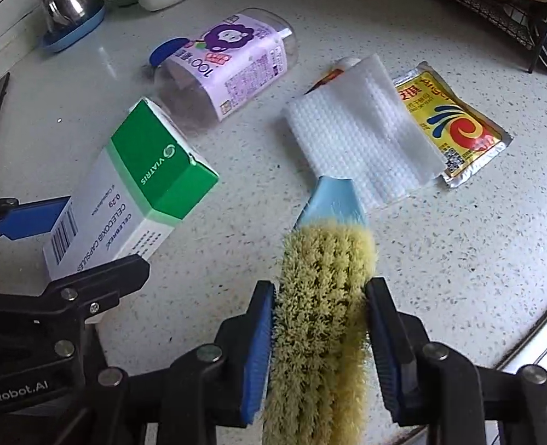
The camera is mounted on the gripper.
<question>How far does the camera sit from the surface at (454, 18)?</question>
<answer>around 0.264 m</answer>
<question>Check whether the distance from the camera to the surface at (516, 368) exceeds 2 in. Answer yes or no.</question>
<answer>yes</answer>
